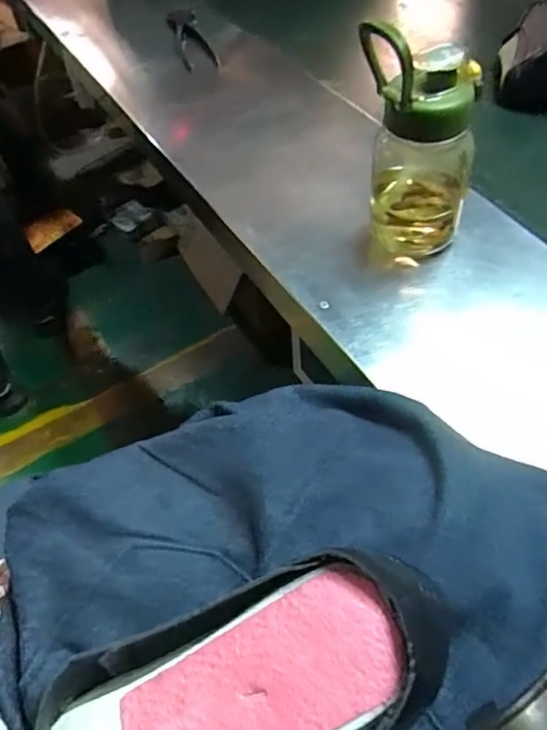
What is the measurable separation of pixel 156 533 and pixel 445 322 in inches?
12.58

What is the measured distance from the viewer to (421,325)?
50.0 centimetres

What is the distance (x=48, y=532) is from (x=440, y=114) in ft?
1.337

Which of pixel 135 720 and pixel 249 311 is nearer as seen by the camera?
pixel 135 720

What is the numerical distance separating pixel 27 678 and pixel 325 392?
24.0cm

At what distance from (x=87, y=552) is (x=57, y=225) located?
137.3cm

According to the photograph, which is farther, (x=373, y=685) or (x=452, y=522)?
(x=452, y=522)

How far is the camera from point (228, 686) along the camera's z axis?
0.223m

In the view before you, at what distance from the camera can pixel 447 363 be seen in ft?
1.569

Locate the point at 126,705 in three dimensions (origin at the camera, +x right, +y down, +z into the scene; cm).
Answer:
(-6.3, 14.6, 24.1)

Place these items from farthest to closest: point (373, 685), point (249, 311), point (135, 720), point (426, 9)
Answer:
1. point (249, 311)
2. point (426, 9)
3. point (135, 720)
4. point (373, 685)

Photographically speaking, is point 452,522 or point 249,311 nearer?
point 452,522

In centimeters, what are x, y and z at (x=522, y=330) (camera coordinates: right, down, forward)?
(22.3, -3.1, 48.8)

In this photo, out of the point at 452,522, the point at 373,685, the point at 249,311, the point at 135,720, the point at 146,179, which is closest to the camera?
the point at 373,685

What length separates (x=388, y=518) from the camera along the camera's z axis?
1.006 feet

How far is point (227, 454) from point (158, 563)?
0.074m

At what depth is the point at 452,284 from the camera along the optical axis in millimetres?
523

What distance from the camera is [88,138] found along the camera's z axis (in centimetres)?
166.5

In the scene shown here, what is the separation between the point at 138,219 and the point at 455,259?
4.280 ft

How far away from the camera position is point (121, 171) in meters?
1.629

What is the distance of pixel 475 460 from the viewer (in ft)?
1.056

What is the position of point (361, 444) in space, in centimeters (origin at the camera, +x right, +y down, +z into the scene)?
(5.5, 4.9, 33.9)

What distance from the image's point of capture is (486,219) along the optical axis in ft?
1.820
